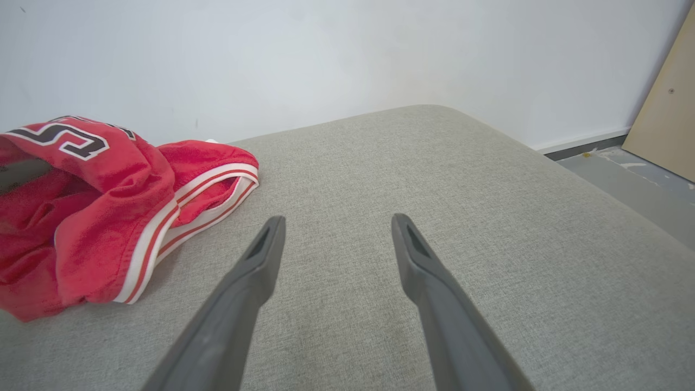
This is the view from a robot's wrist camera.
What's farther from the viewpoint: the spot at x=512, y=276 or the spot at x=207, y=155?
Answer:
The spot at x=207, y=155 is the more distant one.
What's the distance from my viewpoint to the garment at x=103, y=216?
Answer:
About 6.9 in.
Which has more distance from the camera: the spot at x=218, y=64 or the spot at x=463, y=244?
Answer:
The spot at x=218, y=64 sits farther back.
